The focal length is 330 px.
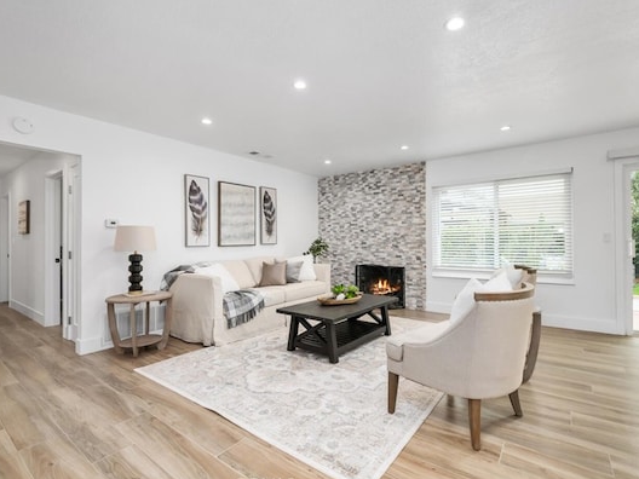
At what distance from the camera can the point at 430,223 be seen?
17.5ft

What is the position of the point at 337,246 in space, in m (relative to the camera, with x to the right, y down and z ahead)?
(0.37, 0.13, 6.55)

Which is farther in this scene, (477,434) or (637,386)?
(637,386)

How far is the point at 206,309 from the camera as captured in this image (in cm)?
363

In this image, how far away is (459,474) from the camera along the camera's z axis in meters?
1.61

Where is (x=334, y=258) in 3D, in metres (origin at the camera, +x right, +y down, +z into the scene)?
(0.32, 0.37, 6.57)

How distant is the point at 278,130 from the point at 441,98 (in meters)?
1.87

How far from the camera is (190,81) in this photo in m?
2.73

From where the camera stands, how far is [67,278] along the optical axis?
13.3 ft

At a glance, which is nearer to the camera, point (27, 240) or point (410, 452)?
point (410, 452)

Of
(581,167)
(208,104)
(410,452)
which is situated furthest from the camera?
(581,167)

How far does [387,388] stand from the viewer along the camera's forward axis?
2373 mm

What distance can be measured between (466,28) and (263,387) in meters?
2.88

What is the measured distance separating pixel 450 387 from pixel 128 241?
327 centimetres

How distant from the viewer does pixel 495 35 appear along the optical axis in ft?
6.61

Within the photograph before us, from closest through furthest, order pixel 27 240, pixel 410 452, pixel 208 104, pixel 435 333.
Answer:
pixel 410 452 → pixel 435 333 → pixel 208 104 → pixel 27 240

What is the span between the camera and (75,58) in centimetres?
242

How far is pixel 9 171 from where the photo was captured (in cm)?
589

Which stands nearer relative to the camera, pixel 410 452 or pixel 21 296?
pixel 410 452

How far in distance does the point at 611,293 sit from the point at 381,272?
3244 mm

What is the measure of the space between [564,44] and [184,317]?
14.0 ft

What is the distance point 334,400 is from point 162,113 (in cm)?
319

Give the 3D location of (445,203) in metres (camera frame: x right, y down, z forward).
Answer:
(2.10, -0.59, 5.27)
